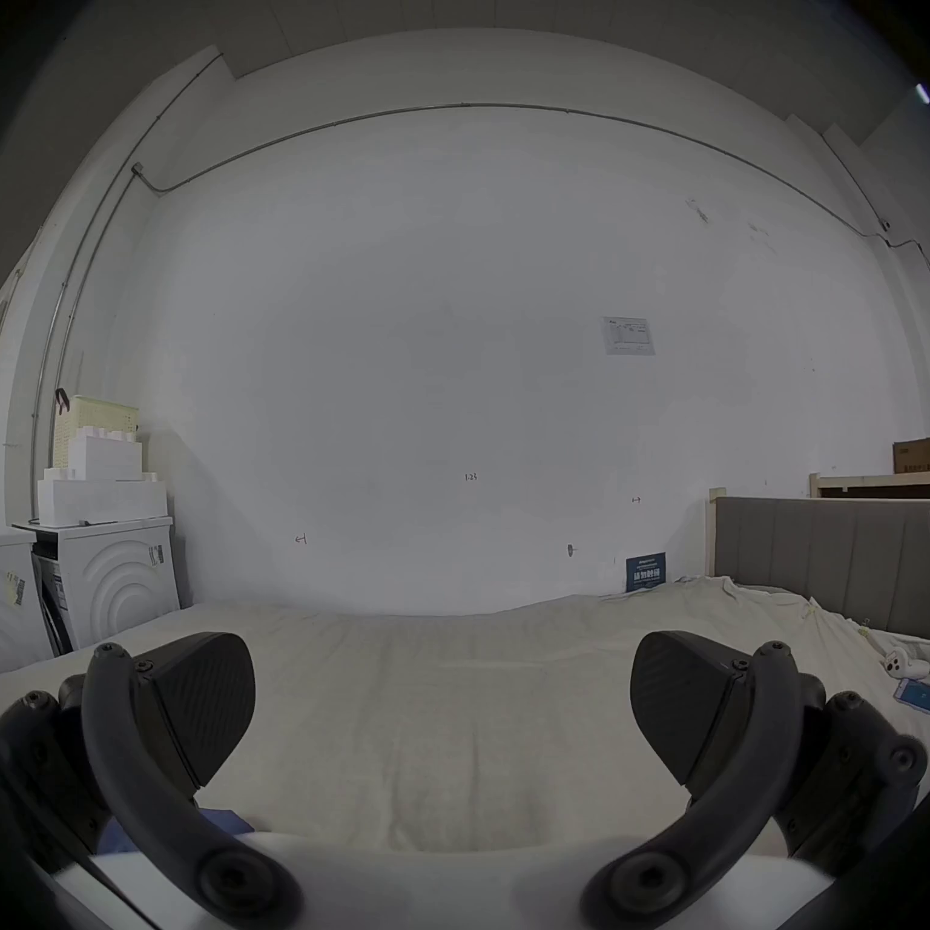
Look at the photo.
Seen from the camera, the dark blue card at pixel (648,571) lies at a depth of 111.3 cm.
